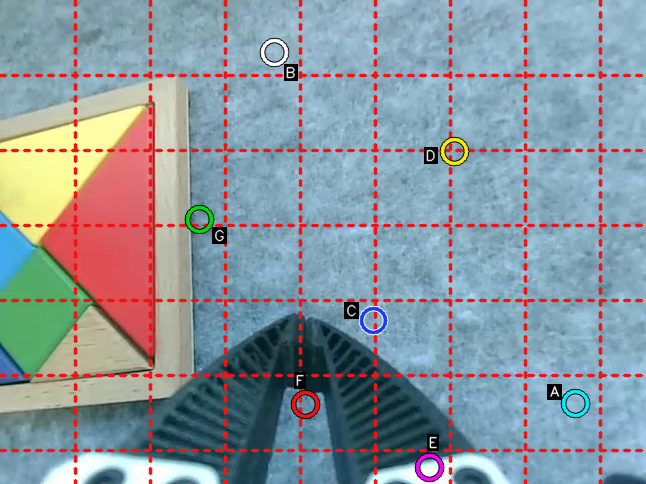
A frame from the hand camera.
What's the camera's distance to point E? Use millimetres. About 78 mm
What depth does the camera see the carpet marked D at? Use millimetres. About 152 mm
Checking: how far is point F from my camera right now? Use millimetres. About 144 mm
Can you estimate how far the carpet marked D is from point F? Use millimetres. About 96 mm
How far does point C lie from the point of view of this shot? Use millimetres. About 145 mm
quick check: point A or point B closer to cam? Point A
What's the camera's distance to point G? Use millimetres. About 170 mm
